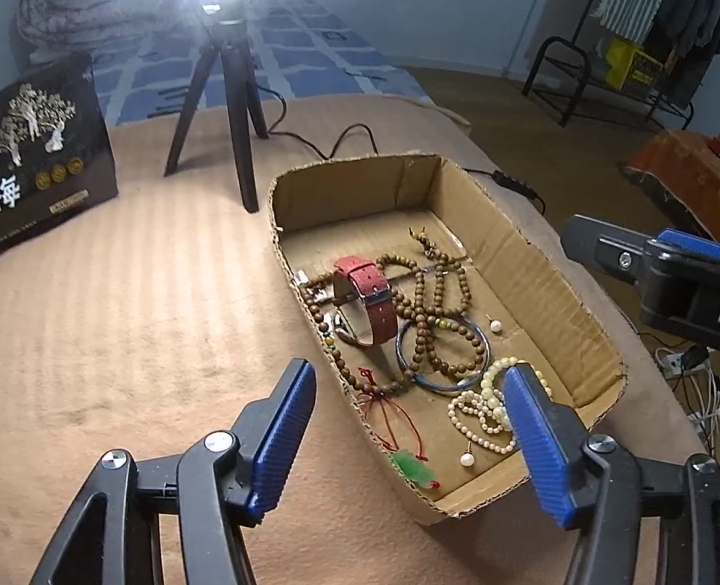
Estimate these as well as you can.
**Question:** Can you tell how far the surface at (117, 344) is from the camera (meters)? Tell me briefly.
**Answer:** The depth of the surface at (117, 344) is 0.239 m.

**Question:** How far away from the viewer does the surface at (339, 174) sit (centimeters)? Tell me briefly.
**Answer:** The range from the camera to the surface at (339, 174) is 30.3 cm.

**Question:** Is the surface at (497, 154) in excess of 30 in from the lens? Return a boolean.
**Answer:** true

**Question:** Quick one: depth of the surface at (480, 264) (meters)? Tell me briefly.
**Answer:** The surface at (480, 264) has a depth from the camera of 0.321 m.

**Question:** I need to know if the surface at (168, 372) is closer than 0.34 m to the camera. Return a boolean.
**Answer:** true

